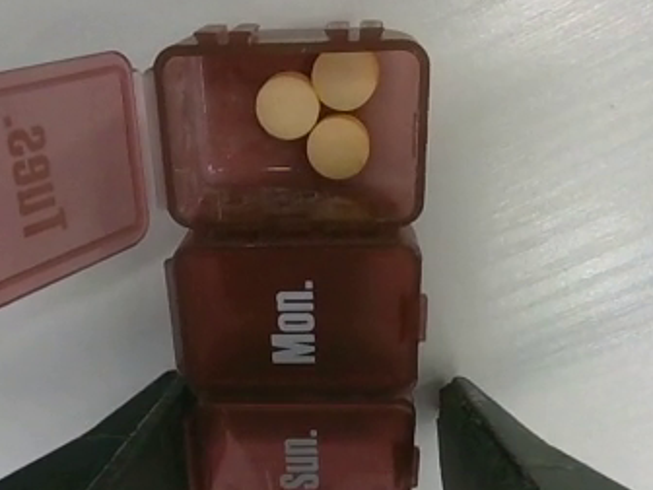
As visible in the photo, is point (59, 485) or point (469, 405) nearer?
point (59, 485)

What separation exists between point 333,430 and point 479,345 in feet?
0.119

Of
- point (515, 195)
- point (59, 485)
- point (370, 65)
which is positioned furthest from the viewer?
point (515, 195)

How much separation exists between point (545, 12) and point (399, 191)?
0.037 metres

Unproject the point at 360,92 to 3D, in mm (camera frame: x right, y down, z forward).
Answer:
(5, -21, 110)

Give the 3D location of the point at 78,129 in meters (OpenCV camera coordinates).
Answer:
(-0.036, -0.017, 0.110)

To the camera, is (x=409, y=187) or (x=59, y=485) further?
(x=409, y=187)

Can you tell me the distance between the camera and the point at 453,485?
12.8 cm

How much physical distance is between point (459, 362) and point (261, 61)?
0.070 meters

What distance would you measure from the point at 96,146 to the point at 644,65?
0.087m

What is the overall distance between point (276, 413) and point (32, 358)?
5.7 centimetres

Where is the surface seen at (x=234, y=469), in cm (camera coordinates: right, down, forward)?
(-1.6, 3.8, 12.6)

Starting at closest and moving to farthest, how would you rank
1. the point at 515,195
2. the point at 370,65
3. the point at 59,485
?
the point at 59,485, the point at 370,65, the point at 515,195

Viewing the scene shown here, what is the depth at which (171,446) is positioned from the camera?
12.3cm

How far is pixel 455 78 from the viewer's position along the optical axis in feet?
0.413

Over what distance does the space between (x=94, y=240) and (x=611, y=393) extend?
10.1cm

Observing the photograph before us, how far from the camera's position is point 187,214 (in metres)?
0.117

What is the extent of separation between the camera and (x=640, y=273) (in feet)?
0.451

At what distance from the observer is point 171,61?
11.1 centimetres

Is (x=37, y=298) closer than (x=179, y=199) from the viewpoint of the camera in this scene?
No

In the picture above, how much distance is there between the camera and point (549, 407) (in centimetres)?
14.9

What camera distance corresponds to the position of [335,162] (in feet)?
0.371

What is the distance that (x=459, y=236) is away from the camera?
0.447 ft
